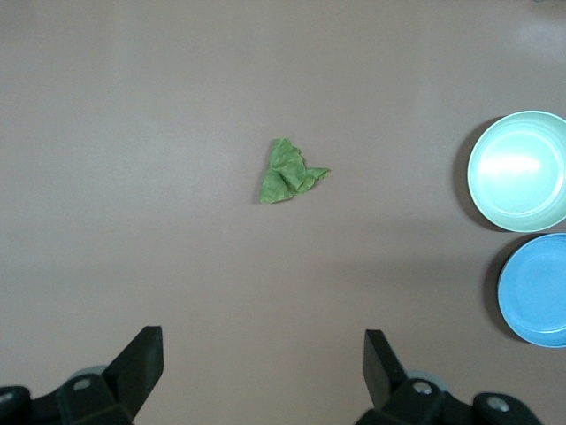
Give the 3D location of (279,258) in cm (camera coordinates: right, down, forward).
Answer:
(-1.2, 7.5, 60.1)

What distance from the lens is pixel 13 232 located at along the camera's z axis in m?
0.61

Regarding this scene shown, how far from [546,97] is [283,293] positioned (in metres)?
0.56

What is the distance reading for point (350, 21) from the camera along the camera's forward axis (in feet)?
1.87

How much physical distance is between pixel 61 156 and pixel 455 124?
2.244 feet

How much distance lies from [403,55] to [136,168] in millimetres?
495

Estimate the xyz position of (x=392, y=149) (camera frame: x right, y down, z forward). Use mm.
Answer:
(182, -115, 585)

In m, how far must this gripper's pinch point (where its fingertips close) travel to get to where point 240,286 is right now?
0.45

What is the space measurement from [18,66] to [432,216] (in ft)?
2.49

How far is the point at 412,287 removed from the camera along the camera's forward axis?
0.60 m

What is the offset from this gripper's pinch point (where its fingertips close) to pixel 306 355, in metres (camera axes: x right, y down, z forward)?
(0.047, 0.187, 0.449)

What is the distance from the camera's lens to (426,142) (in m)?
0.58

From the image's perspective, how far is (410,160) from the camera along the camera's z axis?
0.58 meters

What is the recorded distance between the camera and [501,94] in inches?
22.60

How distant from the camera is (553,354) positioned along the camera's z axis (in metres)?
0.61

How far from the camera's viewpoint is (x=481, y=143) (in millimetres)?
564

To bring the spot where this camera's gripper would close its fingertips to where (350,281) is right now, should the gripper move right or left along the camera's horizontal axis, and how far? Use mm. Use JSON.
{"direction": "right", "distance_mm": 124}

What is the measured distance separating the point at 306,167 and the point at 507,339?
471mm

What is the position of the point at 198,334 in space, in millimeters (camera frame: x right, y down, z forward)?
(-157, 211, 613)

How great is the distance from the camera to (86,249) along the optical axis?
1.988ft

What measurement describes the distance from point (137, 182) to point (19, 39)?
312 mm

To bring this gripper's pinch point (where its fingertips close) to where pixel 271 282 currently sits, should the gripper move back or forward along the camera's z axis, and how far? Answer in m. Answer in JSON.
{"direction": "forward", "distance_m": 0.440}
